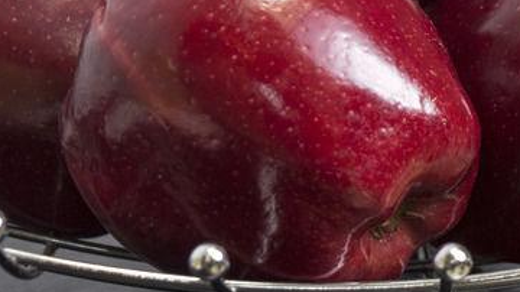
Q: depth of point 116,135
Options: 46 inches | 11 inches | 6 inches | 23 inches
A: 23 inches
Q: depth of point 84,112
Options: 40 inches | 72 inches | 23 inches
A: 23 inches
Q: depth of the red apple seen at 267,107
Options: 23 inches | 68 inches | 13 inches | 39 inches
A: 23 inches
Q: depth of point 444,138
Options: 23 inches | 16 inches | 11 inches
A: 23 inches
